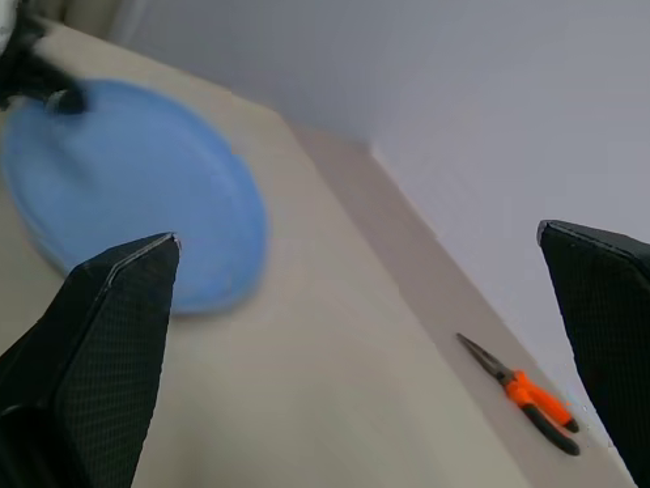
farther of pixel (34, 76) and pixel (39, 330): Pixel (34, 76).
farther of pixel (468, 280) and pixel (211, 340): Pixel (468, 280).
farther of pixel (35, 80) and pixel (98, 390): Pixel (35, 80).
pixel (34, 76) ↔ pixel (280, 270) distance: 23.2cm.
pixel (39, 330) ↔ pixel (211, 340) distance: 27.2cm.
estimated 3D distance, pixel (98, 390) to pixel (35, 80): 29.4cm.
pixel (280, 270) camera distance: 43.9cm.
